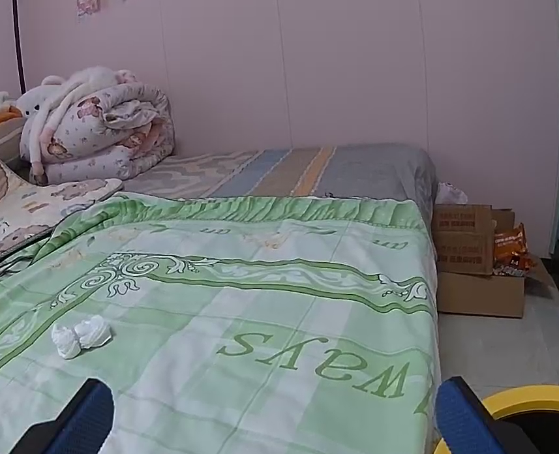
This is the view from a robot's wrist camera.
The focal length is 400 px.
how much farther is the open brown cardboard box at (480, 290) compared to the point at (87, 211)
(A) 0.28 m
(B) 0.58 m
(A) 0.28 m
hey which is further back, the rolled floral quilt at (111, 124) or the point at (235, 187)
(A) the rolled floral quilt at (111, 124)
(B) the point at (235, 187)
(A) the rolled floral quilt at (111, 124)
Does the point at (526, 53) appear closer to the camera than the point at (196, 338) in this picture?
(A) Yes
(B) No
(B) No
